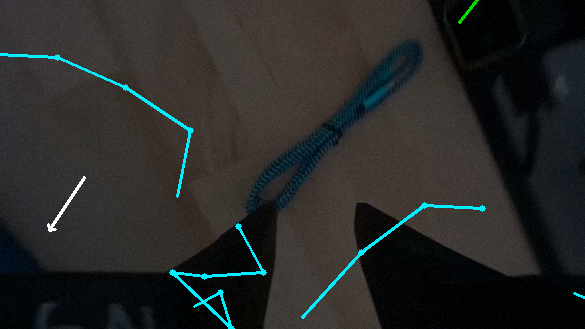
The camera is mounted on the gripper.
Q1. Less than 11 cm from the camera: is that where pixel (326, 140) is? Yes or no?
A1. No.

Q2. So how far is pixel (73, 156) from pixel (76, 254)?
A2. Around 5.9 cm.

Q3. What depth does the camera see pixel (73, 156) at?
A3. Around 17.8 cm.

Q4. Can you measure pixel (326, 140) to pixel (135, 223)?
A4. Around 13.4 cm.

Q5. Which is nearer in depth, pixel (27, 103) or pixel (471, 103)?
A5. Pixel (27, 103).

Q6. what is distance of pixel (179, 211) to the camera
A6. Around 18.8 cm.

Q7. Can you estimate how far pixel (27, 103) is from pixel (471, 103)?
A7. Around 29.3 cm.

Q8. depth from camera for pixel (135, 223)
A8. Around 18.4 cm.

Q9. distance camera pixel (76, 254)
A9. Around 17.9 cm.

